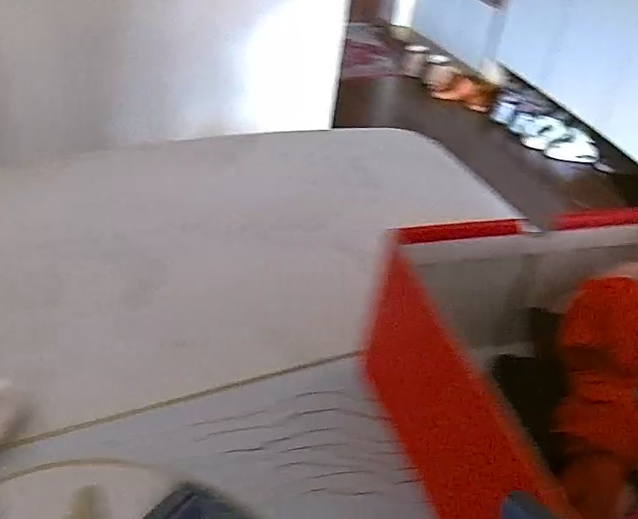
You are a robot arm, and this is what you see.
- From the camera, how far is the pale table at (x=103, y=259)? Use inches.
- about 17.9 inches
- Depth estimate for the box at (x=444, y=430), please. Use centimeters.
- about 29.3 centimeters
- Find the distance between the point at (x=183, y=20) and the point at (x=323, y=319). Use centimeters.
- about 96.5 centimeters
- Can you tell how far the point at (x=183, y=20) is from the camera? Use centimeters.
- about 119.8 centimeters
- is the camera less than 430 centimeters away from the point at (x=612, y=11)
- yes
